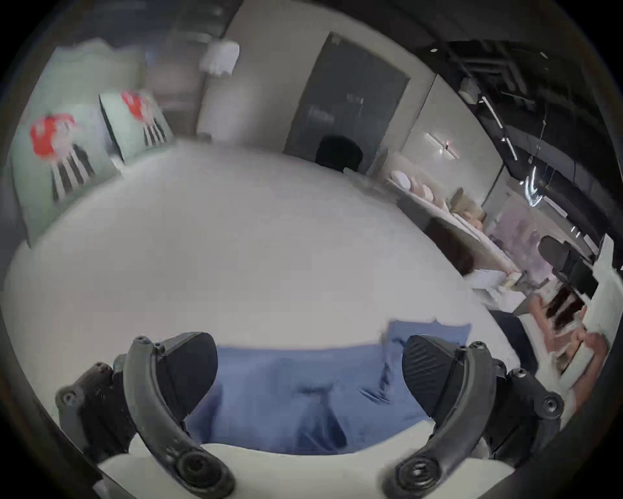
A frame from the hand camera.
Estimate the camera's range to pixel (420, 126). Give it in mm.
2401 mm
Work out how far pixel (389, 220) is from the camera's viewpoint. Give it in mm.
832 mm
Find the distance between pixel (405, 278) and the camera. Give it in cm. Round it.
46 cm
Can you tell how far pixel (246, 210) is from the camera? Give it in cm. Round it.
44 cm
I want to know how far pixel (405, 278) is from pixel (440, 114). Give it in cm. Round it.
375 cm
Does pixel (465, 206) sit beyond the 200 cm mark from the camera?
yes
